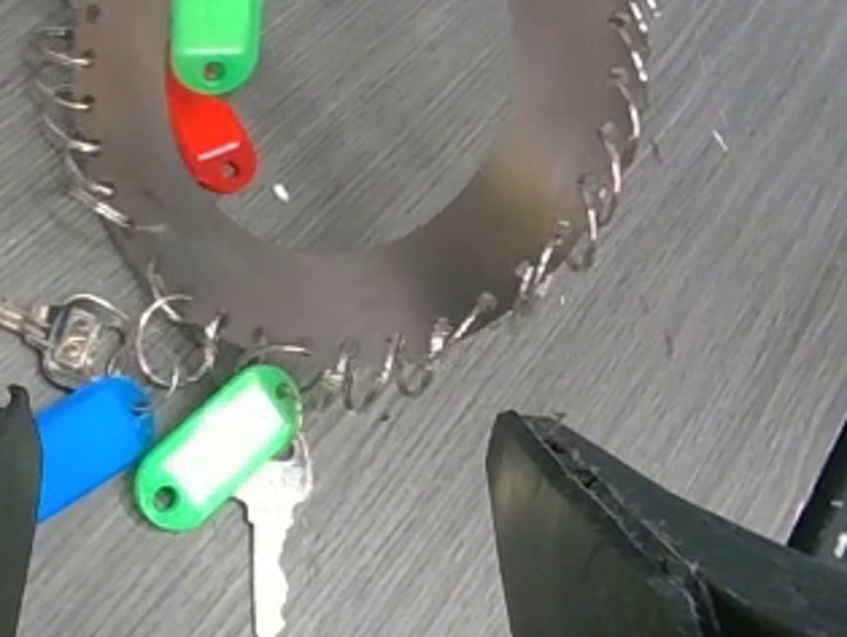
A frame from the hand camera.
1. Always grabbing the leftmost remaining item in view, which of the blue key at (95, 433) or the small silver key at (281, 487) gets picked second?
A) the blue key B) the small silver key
B) the small silver key
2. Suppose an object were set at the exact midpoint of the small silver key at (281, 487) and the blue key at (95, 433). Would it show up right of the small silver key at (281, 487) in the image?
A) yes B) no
B) no
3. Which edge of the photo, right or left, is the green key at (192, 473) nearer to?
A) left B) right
A) left
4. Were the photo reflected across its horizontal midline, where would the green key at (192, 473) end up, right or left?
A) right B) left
B) left
